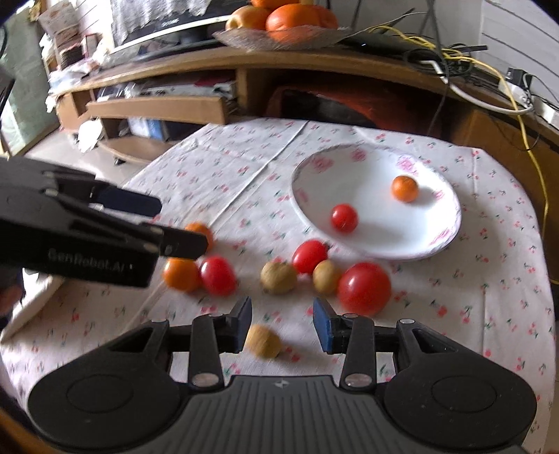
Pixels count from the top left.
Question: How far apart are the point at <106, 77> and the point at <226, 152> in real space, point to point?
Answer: around 585 mm

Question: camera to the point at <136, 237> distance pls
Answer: around 101 mm

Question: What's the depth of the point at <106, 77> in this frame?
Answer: around 524 mm

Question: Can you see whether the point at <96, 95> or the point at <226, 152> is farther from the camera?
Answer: the point at <96, 95>

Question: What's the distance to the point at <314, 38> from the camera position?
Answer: around 307 mm

